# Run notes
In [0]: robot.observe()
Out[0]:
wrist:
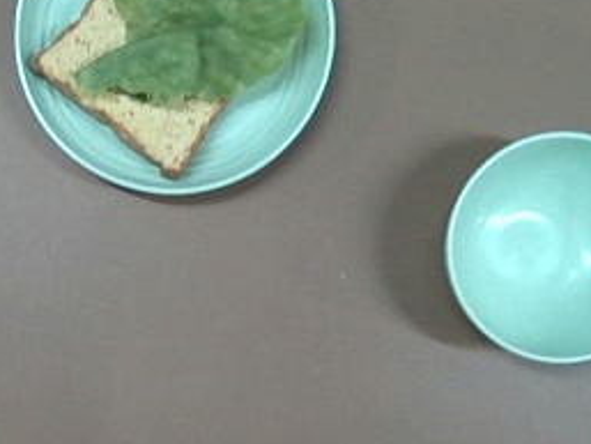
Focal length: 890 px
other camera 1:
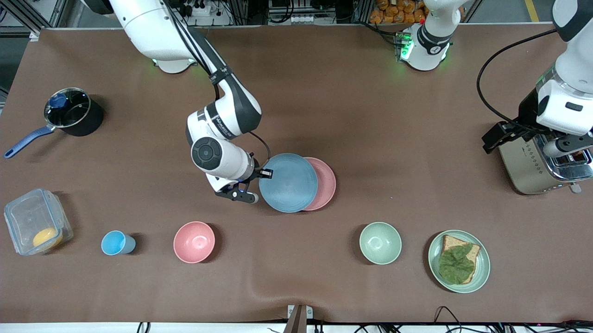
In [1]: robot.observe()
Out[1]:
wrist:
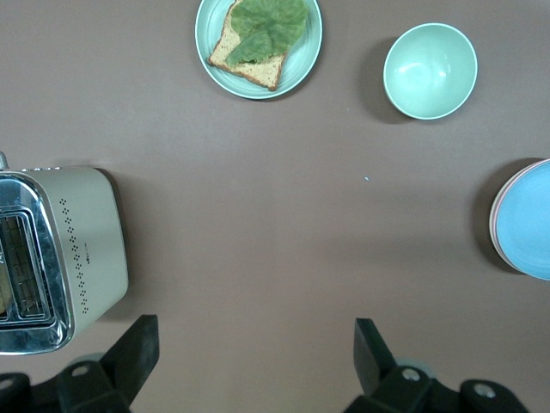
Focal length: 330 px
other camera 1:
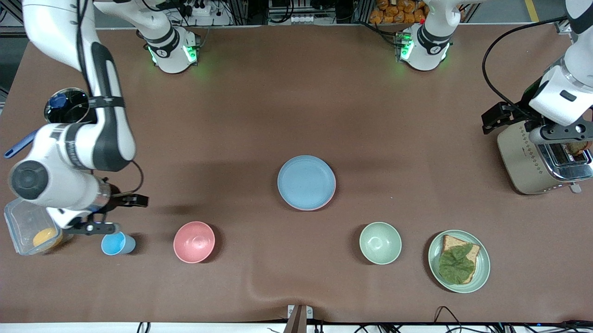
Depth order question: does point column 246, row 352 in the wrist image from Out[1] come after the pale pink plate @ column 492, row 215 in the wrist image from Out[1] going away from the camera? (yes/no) yes
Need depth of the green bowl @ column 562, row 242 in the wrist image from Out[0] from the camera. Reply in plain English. The depth of the green bowl @ column 562, row 242 in the wrist image from Out[0] is 59.4cm.
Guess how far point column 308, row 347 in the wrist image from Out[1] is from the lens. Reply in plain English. Relative to the camera, point column 308, row 347 in the wrist image from Out[1] sits at a depth of 61.6cm.
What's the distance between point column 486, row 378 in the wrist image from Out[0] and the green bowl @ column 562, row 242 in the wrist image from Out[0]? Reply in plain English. Taking depth into account, point column 486, row 378 in the wrist image from Out[0] and the green bowl @ column 562, row 242 in the wrist image from Out[0] are 9.6cm apart.
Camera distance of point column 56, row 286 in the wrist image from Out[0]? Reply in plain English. The estimated depth of point column 56, row 286 in the wrist image from Out[0] from the camera is 56.2cm.
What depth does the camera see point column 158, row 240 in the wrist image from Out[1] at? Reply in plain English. Along the camera's viewing axis, point column 158, row 240 in the wrist image from Out[1] is 60.0cm out.
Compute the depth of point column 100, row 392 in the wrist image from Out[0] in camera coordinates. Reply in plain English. Point column 100, row 392 in the wrist image from Out[0] lies at roughly 55.8cm from the camera.
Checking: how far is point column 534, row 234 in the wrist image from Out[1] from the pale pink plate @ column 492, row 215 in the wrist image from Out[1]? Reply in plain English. Point column 534, row 234 in the wrist image from Out[1] and the pale pink plate @ column 492, row 215 in the wrist image from Out[1] sit about 8.4cm from each other.
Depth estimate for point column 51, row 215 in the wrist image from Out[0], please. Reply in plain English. The camera depth at point column 51, row 215 in the wrist image from Out[0] is 56.7cm.
